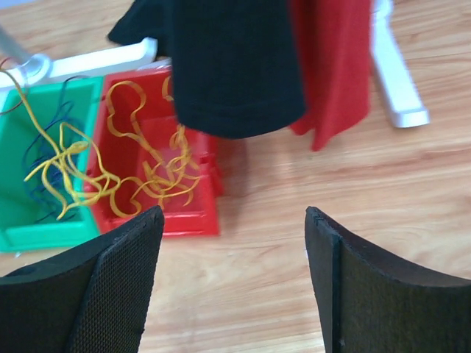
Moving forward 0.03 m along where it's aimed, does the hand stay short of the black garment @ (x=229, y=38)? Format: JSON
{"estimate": true}
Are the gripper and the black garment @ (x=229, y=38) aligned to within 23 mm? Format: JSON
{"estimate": false}
